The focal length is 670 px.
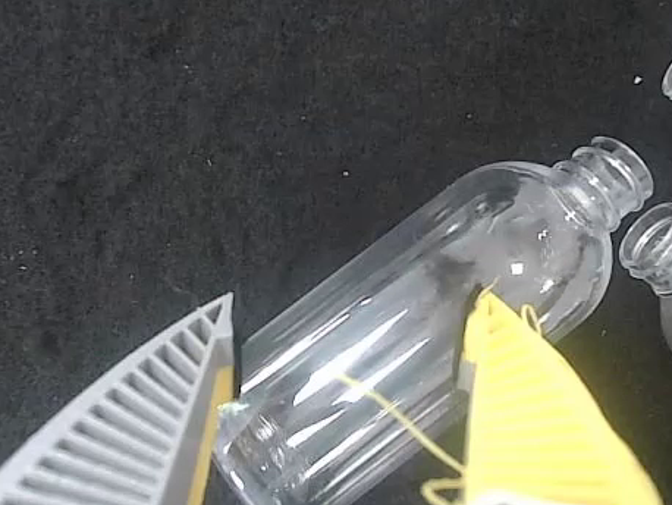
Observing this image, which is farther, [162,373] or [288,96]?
[288,96]

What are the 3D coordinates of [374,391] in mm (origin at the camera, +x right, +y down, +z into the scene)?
(8, 29, 143)

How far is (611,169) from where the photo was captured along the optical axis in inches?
5.90

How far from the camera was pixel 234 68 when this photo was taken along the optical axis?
0.551ft

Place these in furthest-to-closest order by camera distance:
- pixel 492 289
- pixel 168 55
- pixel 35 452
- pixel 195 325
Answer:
pixel 168 55
pixel 492 289
pixel 195 325
pixel 35 452

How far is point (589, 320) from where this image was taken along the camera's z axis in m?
0.179

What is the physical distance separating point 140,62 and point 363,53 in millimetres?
57

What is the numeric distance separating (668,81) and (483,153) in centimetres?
4.7

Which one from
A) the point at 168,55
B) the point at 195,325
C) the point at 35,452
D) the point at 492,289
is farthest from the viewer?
the point at 168,55

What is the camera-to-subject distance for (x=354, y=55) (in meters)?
0.171

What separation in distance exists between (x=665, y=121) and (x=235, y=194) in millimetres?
115

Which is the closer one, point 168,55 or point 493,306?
point 493,306

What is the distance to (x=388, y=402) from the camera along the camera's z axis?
144 mm

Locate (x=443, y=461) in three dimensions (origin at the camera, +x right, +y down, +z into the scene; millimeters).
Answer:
(28, 54, 177)

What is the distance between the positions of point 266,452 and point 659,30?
0.482ft

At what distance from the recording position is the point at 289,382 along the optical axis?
146 mm

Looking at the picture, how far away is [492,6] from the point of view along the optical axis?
174mm

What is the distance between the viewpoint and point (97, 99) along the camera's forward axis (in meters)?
0.165

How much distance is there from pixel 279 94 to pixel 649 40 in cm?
9.9

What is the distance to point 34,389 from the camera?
6.54 inches

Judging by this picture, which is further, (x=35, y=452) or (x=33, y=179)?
(x=33, y=179)

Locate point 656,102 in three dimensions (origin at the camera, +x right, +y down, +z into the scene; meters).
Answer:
(0.085, -0.040, 0.179)

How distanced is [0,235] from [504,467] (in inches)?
5.20
